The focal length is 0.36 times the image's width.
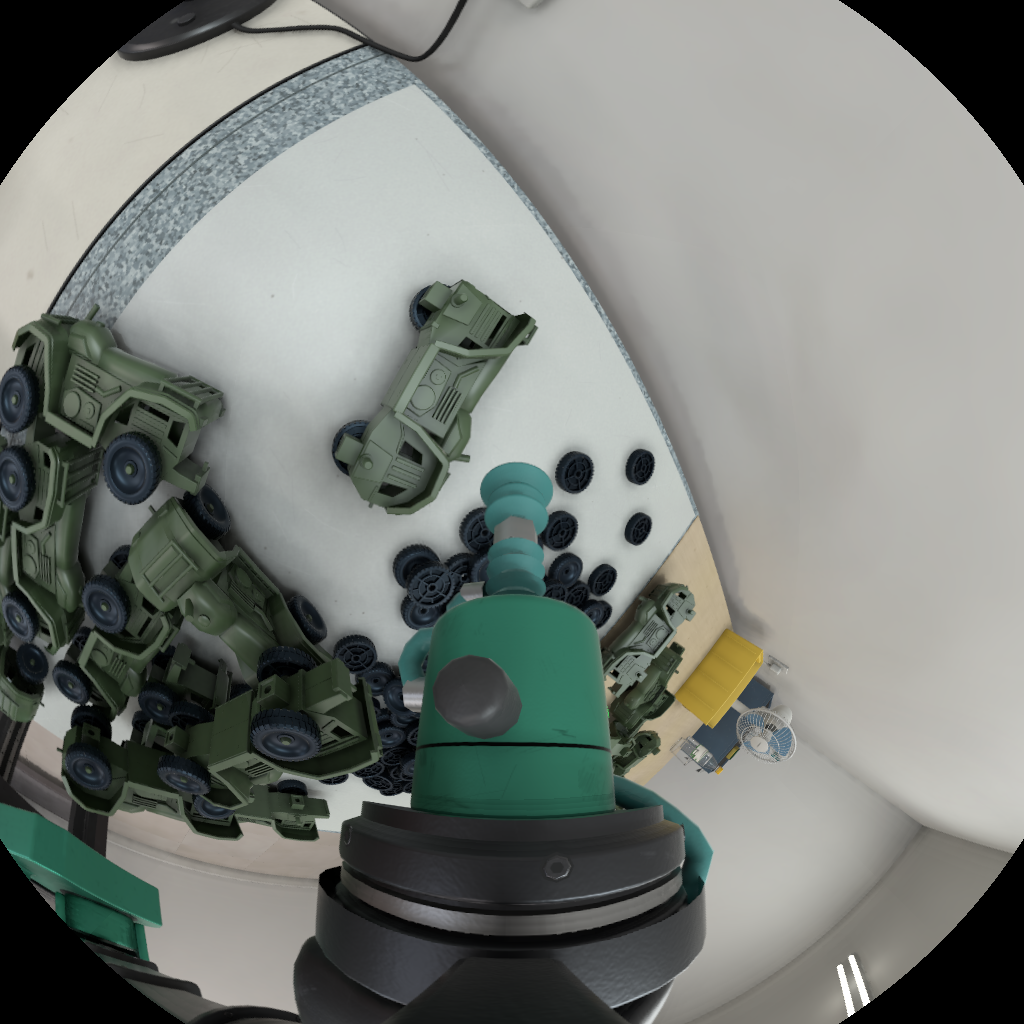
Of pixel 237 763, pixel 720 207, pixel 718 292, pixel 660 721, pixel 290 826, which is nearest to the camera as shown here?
pixel 237 763

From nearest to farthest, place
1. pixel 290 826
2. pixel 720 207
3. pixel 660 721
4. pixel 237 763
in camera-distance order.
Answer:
pixel 237 763, pixel 720 207, pixel 290 826, pixel 660 721

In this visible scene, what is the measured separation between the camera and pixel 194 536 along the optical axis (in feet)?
0.50

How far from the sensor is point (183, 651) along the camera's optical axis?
19.4 cm

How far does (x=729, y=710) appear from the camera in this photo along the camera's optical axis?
4.213 feet

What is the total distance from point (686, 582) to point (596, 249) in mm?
529

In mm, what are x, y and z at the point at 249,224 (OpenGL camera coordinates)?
(-179, 196, -148)

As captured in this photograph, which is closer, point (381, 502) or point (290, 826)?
point (381, 502)

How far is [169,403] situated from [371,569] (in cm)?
20.4

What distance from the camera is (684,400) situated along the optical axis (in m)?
0.40

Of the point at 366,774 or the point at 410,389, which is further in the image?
the point at 366,774

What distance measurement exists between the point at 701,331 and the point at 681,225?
0.11m

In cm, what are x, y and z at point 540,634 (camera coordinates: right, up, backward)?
(0.5, -2.3, -6.5)

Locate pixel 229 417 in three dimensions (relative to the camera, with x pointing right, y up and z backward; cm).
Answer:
(-19.5, 6.5, -19.4)

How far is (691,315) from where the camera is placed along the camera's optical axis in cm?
28.3

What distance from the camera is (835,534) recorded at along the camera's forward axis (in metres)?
0.33

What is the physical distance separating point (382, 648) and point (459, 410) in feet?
0.77

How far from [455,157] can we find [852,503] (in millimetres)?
506

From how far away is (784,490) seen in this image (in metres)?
0.37

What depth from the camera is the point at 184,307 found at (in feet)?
0.48

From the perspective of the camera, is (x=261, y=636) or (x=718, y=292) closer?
(x=261, y=636)

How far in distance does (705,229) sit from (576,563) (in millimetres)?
348

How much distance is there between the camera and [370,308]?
0.22m
